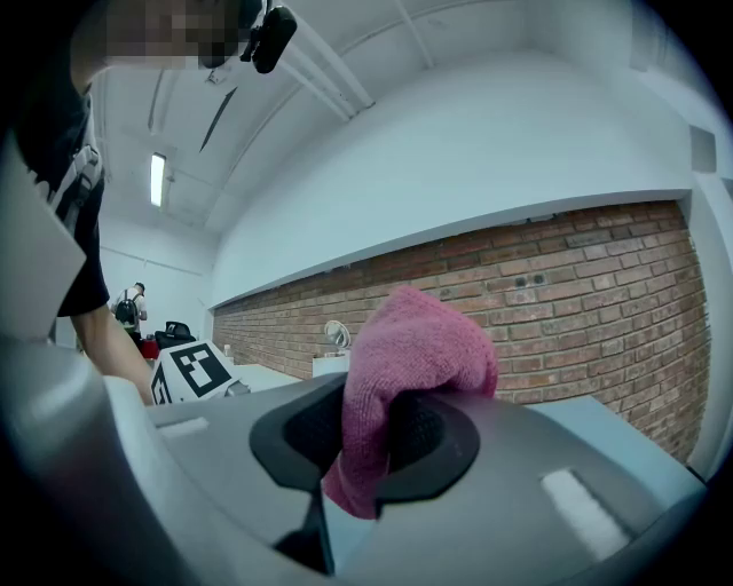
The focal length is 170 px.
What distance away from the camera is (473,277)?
60.6 centimetres

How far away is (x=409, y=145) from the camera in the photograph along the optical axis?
0.755m

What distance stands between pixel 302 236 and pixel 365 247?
1.789 feet

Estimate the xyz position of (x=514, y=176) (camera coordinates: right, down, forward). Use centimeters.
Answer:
(53.3, -40.7, 45.5)

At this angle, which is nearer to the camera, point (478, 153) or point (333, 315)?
point (478, 153)

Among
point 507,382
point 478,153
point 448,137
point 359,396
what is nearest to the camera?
point 359,396

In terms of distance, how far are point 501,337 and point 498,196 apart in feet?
1.629

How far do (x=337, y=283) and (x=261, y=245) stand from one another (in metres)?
1.028

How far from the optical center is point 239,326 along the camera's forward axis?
5.864 feet

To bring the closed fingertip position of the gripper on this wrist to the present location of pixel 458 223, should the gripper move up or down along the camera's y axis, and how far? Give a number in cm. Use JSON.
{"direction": "up", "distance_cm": 28.4}

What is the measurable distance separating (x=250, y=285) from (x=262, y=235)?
506 mm

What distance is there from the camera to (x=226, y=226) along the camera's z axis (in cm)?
303.6

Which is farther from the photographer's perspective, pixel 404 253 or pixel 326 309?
pixel 326 309

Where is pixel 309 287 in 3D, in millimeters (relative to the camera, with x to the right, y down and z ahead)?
(-402, 2, 1126)

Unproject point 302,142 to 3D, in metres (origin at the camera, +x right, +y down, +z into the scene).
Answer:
(-0.803, -1.752, 1.646)

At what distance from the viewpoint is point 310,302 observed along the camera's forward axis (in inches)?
42.96

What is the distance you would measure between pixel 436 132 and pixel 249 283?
1858 millimetres

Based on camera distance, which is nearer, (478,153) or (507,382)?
(507,382)

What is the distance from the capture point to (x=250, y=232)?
1.788m

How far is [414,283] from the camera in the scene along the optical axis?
2.419 ft

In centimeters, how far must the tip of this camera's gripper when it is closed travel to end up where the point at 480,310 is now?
62.2

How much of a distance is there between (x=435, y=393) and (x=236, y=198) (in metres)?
3.670

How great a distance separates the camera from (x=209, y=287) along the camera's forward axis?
9.508 feet

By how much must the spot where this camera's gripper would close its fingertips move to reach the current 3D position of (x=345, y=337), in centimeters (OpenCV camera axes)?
(-9.2, 14.9, 57.8)

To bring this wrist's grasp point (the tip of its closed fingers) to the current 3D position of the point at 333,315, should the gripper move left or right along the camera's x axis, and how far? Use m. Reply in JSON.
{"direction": "left", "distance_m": 0.194}

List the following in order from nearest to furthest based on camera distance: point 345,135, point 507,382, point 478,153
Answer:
point 507,382 < point 478,153 < point 345,135

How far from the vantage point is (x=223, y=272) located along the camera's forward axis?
2.223 metres
